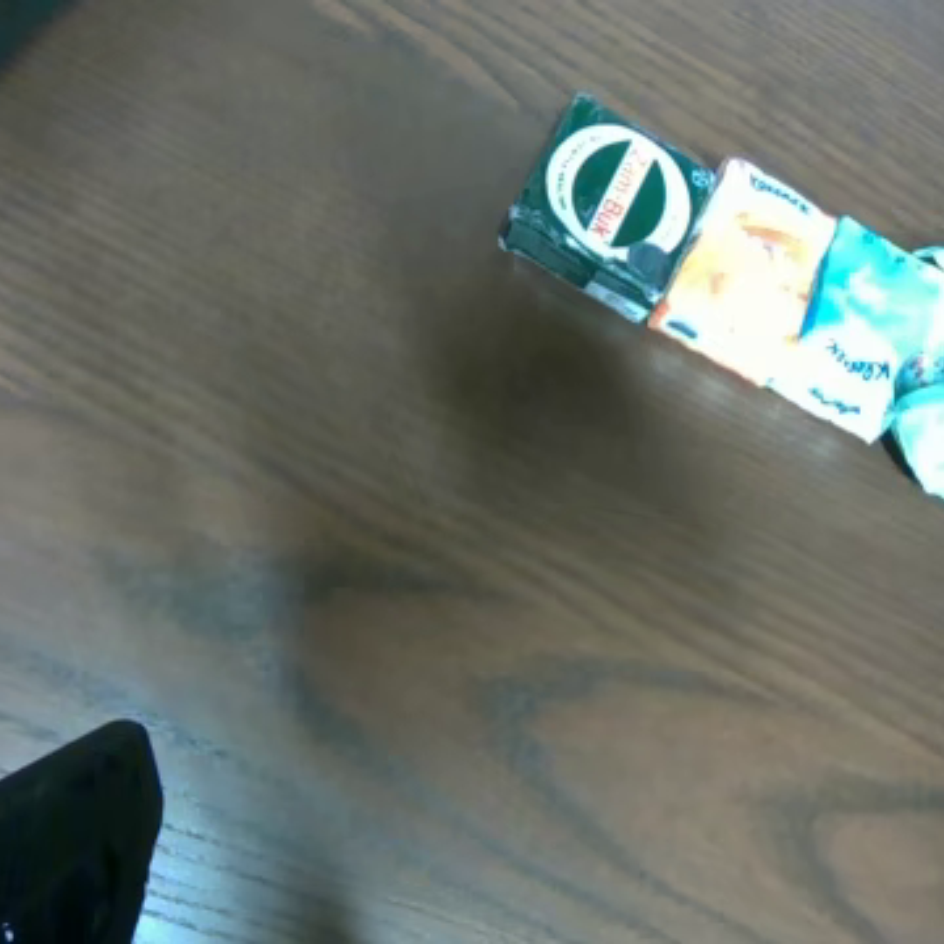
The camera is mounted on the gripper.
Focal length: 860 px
[INFO] the pack near (782, 289) left/right from fingers: 3 in right
[INFO] the pack near (782, 289) distance along gripper axis: 9 in
